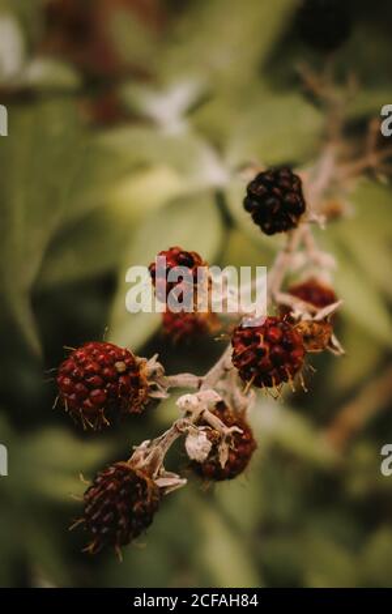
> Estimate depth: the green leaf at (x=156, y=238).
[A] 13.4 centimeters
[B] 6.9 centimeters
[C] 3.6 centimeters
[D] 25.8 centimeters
D
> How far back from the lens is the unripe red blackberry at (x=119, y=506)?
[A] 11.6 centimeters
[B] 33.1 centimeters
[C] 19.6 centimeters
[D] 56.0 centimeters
C
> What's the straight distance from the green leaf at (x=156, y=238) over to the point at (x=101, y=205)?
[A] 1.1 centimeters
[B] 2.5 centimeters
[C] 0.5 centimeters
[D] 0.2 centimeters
B
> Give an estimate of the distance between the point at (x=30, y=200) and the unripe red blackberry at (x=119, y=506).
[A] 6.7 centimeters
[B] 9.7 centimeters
B
